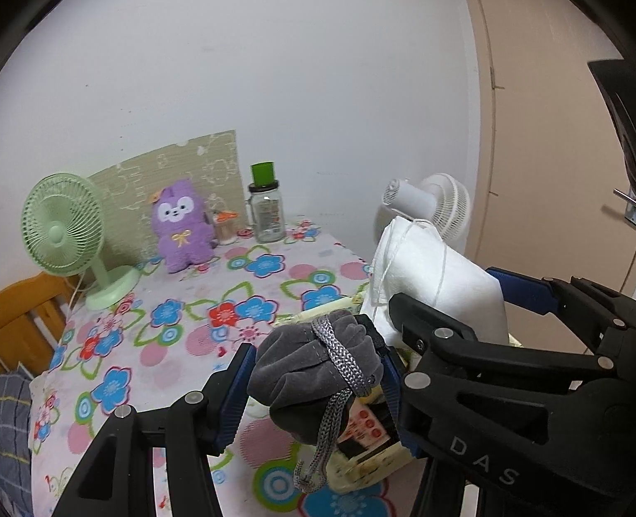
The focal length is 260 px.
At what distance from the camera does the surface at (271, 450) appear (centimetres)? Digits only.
19.8
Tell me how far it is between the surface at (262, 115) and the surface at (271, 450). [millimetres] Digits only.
702
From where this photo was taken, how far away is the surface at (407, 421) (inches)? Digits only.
2.2
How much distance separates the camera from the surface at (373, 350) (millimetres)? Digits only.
94
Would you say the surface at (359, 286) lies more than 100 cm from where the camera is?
No.
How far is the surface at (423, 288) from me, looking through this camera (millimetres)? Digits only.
113
